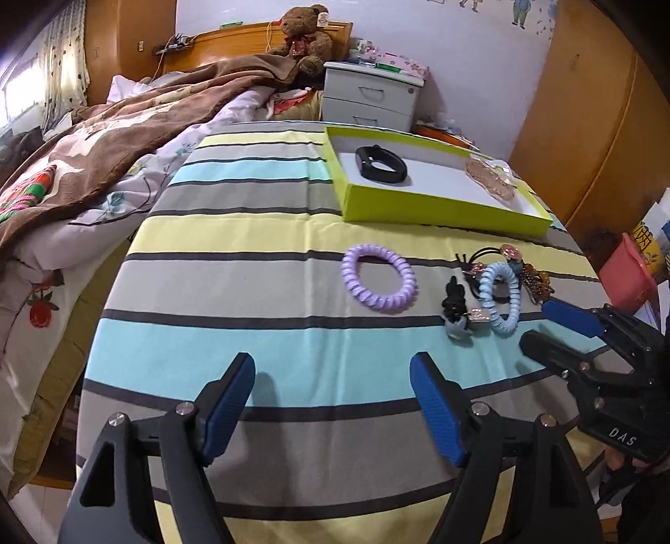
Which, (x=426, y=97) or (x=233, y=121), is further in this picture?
(x=426, y=97)

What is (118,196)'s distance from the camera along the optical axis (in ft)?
1.02

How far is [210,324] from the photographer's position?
0.451 feet

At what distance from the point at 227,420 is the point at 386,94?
3.642 feet

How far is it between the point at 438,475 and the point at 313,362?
0.09 metres

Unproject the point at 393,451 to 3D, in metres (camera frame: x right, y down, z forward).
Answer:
(0.031, 0.081, 0.106)

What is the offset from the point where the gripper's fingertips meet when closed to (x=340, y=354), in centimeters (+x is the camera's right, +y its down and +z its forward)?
(0.5, 0.1, 0.7)

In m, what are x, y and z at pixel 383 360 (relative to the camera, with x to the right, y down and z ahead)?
(0.029, 0.040, 0.138)

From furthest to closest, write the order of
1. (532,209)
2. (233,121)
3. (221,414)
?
(233,121)
(532,209)
(221,414)

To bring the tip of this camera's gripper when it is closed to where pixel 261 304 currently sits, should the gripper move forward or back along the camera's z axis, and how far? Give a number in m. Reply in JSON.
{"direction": "forward", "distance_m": 0.019}

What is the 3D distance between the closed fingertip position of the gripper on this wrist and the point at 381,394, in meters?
0.03

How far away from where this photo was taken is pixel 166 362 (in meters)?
0.12

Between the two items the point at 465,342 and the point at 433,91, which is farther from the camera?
the point at 433,91

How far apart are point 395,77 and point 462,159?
0.75m

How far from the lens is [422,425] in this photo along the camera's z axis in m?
0.12

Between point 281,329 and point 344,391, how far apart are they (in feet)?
0.16

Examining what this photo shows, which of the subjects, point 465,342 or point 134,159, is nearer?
point 465,342

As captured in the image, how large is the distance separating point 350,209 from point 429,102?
1395 millimetres

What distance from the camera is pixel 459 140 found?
3.370ft

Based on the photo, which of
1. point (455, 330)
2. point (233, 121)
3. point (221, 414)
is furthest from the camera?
point (233, 121)

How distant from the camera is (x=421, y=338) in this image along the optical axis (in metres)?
0.15

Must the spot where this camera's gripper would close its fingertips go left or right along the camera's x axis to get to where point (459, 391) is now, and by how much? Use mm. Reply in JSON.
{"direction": "right", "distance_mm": 49}

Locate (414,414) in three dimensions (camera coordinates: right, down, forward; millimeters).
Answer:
(44, 67, 120)

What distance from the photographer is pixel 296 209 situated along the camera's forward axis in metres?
0.21

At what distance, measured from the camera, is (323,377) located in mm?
128

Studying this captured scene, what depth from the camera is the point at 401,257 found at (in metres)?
0.18
